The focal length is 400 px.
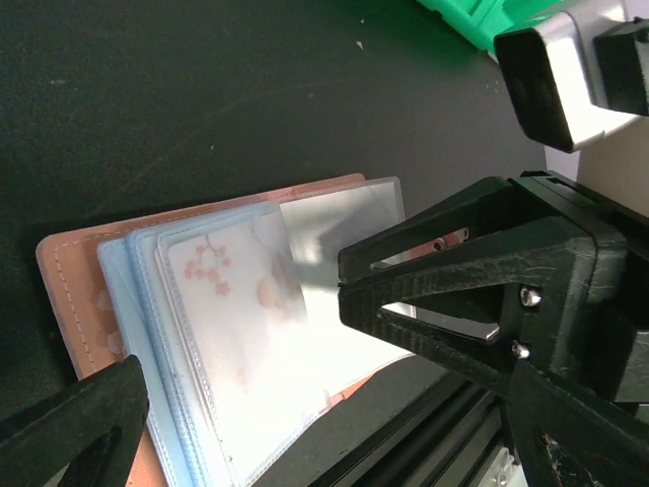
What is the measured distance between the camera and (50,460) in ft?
0.21

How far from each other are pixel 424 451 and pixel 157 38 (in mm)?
274

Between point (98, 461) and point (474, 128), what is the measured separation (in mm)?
389

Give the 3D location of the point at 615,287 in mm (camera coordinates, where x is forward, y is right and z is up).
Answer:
(114, 84, -12)

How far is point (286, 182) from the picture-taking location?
0.18 metres

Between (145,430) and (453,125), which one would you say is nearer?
(145,430)

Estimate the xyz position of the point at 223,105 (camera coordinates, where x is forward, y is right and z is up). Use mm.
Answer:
(161, -41, 57)

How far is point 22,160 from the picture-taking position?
108 mm

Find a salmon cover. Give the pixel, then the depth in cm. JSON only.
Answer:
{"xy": [71, 294], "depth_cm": 10.7}

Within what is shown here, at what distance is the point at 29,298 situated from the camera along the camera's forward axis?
0.11 m

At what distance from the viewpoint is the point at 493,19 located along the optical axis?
1.046 ft

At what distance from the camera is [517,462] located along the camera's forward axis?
14.64 inches

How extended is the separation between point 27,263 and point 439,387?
0.867ft

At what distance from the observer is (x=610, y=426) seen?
6.3 cm

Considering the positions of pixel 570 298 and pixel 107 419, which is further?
pixel 570 298

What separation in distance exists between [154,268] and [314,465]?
0.403 feet

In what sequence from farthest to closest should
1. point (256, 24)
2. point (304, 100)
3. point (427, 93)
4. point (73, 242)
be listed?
point (427, 93) → point (304, 100) → point (256, 24) → point (73, 242)

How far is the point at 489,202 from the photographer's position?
0.16m
